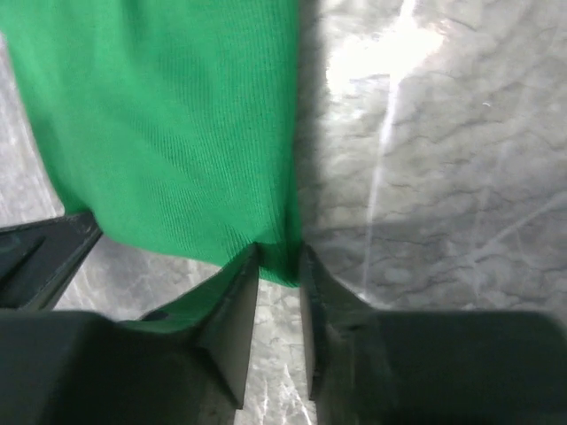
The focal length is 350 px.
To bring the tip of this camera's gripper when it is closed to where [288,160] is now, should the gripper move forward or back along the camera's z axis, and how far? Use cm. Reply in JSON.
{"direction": "back", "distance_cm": 1.8}

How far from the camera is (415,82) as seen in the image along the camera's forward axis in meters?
0.10

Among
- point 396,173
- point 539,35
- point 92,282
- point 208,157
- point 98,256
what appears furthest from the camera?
point 92,282

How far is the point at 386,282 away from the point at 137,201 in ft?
0.41

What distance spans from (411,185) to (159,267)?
176mm

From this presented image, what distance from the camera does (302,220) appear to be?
0.15 metres

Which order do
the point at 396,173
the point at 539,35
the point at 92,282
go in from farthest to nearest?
the point at 92,282, the point at 396,173, the point at 539,35

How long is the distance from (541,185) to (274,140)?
0.08 meters

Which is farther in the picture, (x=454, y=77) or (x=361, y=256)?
(x=361, y=256)

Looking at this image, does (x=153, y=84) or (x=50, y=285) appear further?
(x=50, y=285)

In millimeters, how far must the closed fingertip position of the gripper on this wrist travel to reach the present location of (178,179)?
55

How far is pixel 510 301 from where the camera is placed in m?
0.11

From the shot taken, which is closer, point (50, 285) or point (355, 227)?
point (355, 227)

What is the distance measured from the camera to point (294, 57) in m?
0.12

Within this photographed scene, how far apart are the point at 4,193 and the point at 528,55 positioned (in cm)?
44.7

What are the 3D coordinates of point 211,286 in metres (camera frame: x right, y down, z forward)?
(-0.022, 0.021, 0.098)

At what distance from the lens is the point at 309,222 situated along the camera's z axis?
5.70 inches

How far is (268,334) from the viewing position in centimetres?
18.8

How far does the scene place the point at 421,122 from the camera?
0.349ft

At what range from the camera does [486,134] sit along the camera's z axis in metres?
0.10

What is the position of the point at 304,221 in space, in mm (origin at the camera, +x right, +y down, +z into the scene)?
(6, 5, 146)

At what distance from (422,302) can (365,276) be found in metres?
0.02

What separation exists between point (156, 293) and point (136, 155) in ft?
0.39

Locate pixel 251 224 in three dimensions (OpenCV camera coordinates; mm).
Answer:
(-16, 6, 144)

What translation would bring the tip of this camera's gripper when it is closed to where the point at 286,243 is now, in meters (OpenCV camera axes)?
(0.004, -0.005, -0.006)

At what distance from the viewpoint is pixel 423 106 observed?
0.343 ft

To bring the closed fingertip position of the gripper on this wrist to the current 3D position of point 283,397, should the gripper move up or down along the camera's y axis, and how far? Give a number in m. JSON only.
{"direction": "down", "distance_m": 0.091}
